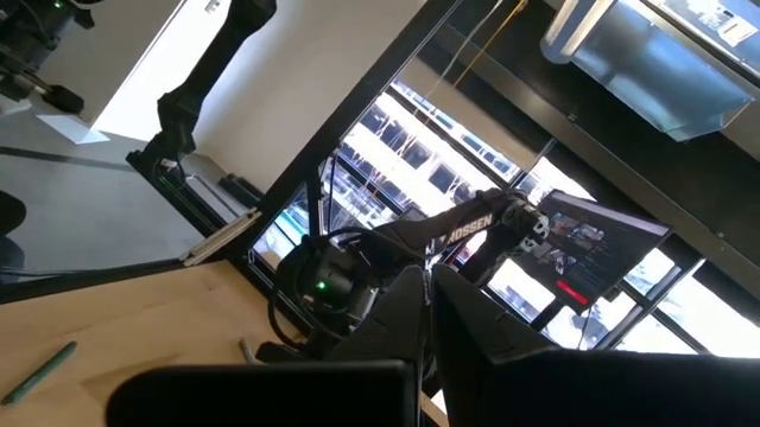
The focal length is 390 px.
> Is the green pencil at <21, 389> leftward or rightward of the gripper?
Left
> Measured only along the gripper's pointing direction, how far away from the fingertips is the green pencil at <21, 389>? Round it.
14 centimeters
> From the camera's perspective on the wrist, up or down to point at the green pencil at <21, 389>?
Down
